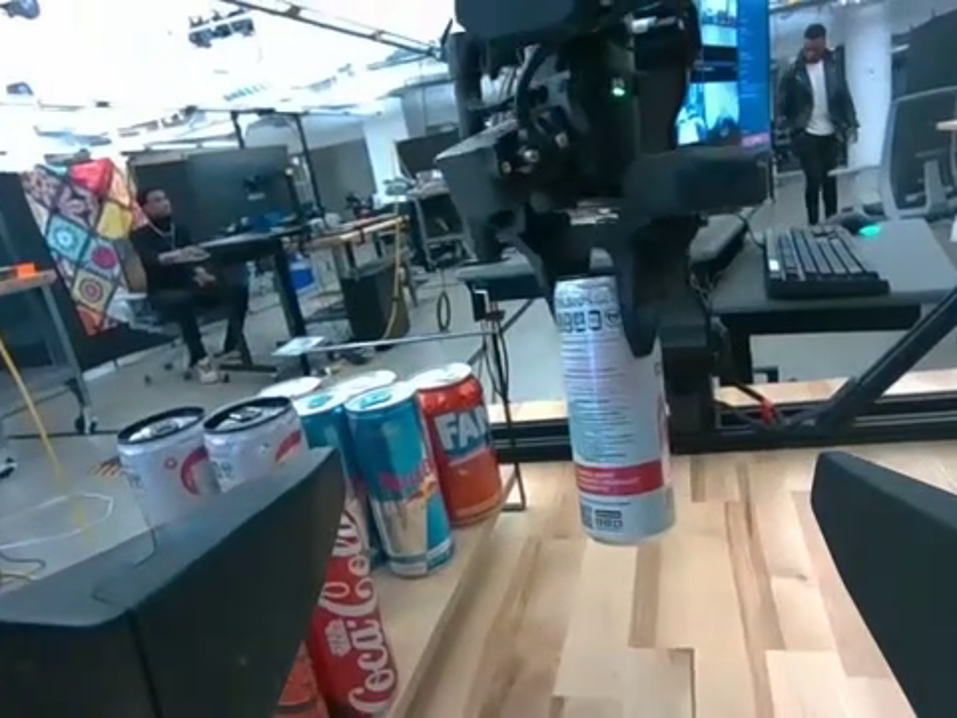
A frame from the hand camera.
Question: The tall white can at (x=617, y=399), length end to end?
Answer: Around 15.4 cm

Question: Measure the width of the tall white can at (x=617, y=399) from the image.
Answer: Around 5.5 cm

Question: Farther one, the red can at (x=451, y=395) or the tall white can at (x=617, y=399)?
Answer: The red can

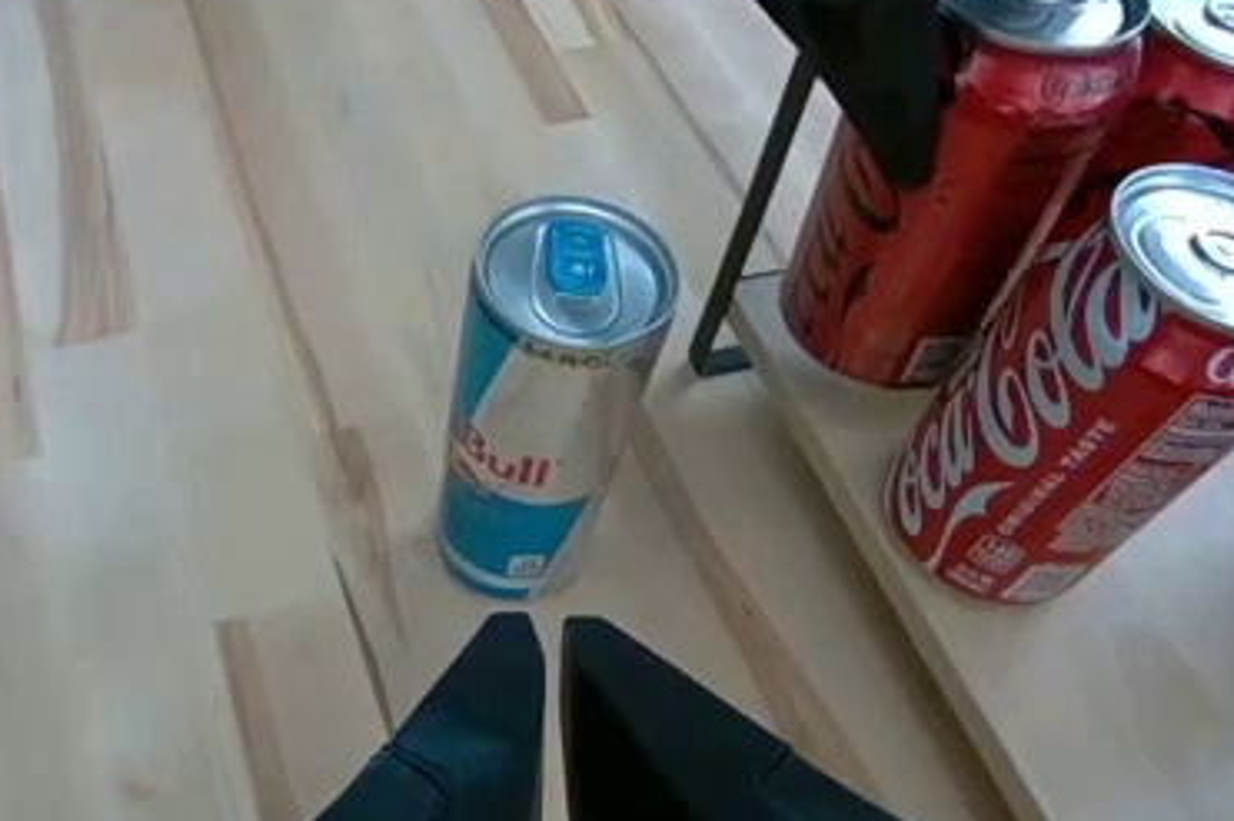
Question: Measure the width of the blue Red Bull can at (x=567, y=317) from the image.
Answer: Around 4.9 cm

